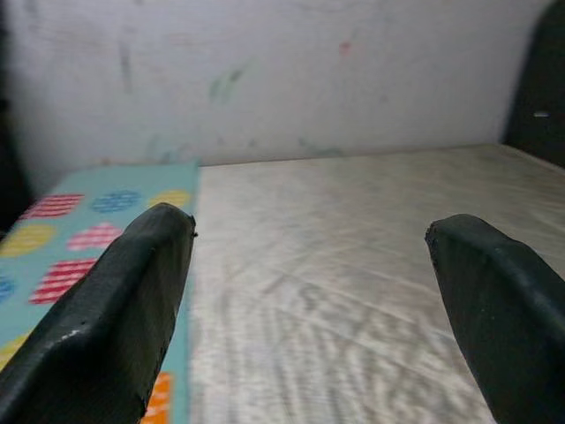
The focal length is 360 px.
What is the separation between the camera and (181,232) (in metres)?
0.095

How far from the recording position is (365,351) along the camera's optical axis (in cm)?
58.4

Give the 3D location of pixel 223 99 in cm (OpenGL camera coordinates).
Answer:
(-19.7, 37.3, -123.6)

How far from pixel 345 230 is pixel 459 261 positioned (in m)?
0.825

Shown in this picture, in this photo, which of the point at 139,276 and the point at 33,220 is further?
the point at 33,220

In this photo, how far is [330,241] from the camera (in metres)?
0.864

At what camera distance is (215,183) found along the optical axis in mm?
1161

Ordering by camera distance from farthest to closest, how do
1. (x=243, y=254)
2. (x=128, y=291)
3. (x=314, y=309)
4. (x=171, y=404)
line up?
(x=243, y=254) > (x=314, y=309) > (x=171, y=404) > (x=128, y=291)

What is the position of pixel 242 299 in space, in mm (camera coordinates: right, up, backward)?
(-75, -175, -692)

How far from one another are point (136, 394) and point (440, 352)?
61.7 cm

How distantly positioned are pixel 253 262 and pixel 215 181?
18.13 inches

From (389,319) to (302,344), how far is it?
169mm

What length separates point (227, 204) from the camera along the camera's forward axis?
1030 millimetres

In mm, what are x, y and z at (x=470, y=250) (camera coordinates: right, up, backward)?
(43, -10, -82)

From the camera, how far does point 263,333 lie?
61.9 centimetres

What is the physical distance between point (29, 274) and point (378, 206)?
856mm

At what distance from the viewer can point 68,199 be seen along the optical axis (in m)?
1.044

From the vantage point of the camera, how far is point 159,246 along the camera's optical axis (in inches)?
3.07

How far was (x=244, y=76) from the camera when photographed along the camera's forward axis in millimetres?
1216

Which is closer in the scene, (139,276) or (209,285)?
(139,276)

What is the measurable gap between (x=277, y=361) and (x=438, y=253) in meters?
0.525

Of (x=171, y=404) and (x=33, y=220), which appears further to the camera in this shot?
(x=33, y=220)

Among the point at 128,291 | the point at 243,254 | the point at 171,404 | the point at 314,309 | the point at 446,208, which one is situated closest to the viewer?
the point at 128,291
